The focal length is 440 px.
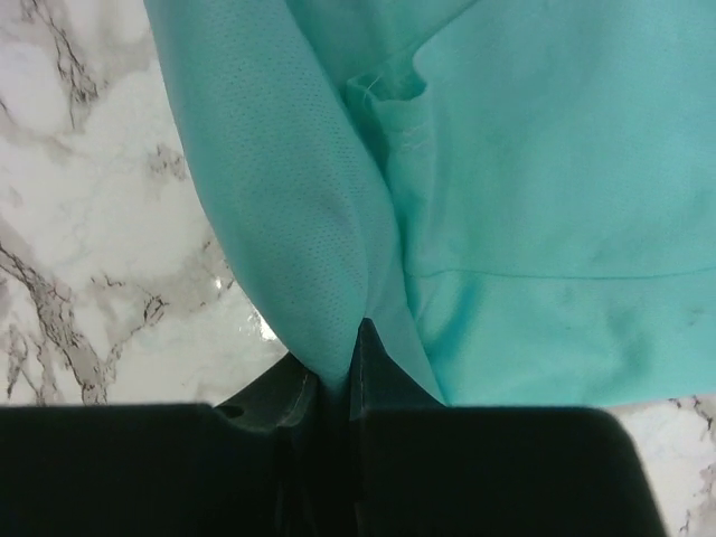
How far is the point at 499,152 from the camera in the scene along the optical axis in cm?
16.2

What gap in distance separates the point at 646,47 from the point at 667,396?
0.447 feet

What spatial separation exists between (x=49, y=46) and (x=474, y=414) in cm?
21.0

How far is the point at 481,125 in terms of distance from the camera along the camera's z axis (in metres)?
0.161

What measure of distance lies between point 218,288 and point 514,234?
0.120m

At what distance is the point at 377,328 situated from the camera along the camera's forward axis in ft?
0.480

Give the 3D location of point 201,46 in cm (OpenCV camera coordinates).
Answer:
(-3.5, -5.0, 9.6)

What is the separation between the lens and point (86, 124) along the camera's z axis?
172mm

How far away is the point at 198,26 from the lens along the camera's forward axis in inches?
3.77

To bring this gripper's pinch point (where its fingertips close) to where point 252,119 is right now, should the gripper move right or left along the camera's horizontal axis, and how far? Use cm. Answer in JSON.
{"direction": "left", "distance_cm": 1.8}

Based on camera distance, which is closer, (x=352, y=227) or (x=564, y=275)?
(x=352, y=227)

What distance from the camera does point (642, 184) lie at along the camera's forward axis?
161 millimetres

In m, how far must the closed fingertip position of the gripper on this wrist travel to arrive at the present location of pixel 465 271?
0.056

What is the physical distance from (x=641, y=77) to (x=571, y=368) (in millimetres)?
112

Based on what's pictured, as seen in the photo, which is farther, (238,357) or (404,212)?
(238,357)

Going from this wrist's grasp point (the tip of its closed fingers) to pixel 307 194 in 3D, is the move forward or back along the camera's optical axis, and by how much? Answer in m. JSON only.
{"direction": "back", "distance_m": 0.048}

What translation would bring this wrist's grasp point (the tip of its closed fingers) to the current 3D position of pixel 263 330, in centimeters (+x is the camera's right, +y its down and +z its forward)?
(-3.5, 0.6, 3.6)

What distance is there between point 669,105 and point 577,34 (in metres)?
0.042

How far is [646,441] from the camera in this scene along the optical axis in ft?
0.619

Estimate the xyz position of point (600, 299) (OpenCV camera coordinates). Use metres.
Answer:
(0.093, 0.011, 0.170)

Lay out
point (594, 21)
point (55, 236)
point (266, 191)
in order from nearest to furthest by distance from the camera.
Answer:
point (266, 191) < point (594, 21) < point (55, 236)

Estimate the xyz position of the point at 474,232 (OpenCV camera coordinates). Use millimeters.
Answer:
(44, -15, 168)

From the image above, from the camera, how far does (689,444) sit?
0.617 feet

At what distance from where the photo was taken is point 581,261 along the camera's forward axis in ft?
0.552

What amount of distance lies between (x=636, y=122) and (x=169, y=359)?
0.679 feet

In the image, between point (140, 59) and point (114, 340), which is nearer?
point (140, 59)

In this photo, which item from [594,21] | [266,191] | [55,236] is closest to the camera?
[266,191]
